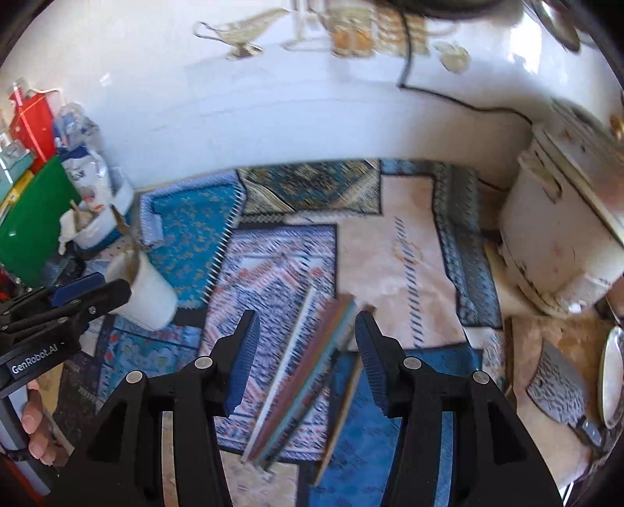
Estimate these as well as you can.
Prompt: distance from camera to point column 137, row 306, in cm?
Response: 24.0 centimetres.

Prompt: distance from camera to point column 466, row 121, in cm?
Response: 25.8 centimetres.

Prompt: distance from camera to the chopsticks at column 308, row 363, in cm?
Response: 25.5 centimetres.

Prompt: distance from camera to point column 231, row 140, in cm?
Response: 35.6 centimetres.

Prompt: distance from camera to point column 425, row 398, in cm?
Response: 5.7 centimetres.

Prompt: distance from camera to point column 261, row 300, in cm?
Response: 31.2 centimetres.

